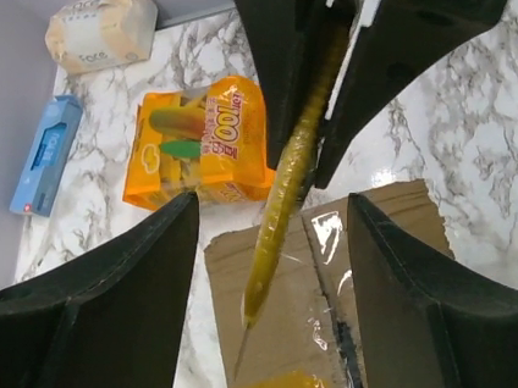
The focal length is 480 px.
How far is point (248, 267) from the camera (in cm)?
32.1
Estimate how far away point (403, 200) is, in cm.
30.2
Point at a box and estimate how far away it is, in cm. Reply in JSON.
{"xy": [42, 172], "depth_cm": 62.9}
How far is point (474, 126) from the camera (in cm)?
49.4
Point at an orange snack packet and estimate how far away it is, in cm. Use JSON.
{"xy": [199, 139], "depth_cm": 50.2}
